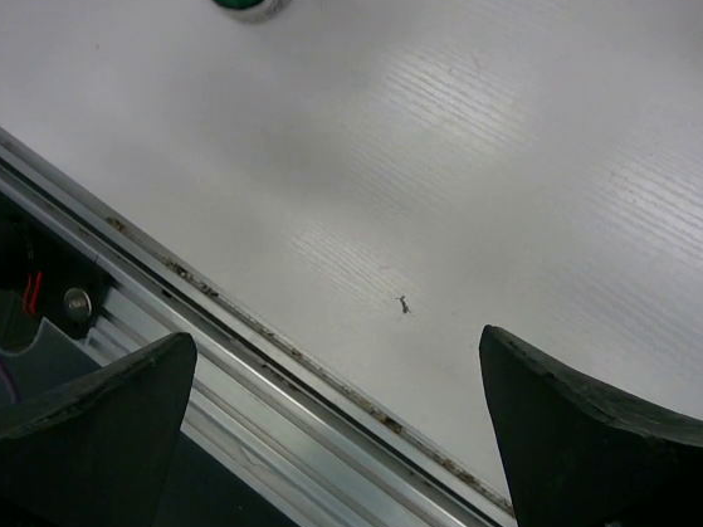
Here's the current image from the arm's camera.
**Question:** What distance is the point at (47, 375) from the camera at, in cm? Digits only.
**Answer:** 45.9

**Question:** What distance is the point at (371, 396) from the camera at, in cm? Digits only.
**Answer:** 35.4

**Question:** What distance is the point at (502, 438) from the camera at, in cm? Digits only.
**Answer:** 12.7

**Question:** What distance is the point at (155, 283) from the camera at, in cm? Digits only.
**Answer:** 40.7

